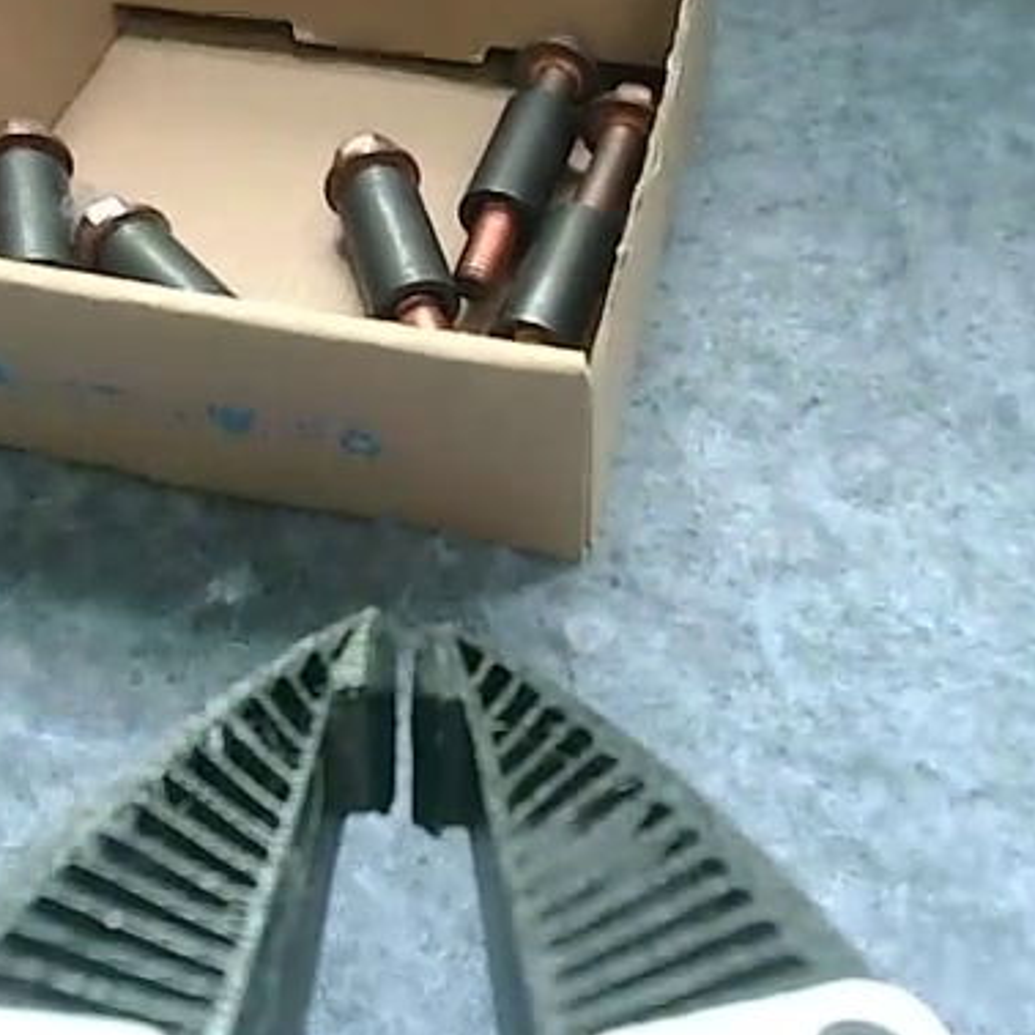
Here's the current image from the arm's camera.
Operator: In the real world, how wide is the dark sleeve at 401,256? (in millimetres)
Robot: 18 mm.
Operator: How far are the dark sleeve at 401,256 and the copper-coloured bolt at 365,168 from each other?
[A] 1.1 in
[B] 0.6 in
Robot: [A]
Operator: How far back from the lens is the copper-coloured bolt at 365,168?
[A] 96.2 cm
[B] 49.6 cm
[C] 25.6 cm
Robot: [C]
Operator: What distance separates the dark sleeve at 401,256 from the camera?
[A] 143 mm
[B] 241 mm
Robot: [B]
